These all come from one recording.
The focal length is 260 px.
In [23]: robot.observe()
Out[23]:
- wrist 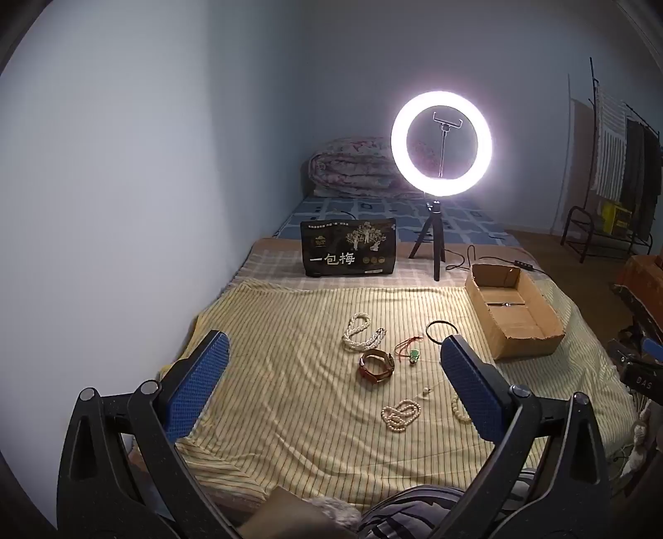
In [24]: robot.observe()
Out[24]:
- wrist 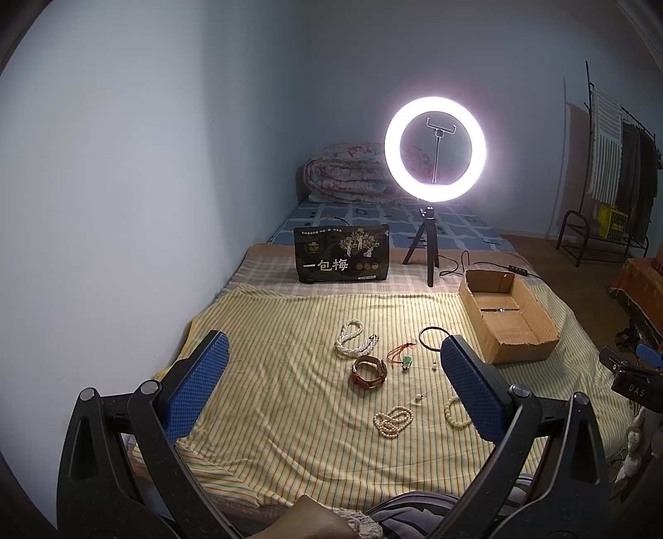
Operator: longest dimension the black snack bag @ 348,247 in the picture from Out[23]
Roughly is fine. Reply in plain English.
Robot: close to 239 mm
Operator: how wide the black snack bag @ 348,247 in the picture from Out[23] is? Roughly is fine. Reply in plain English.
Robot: 142 mm, roughly.
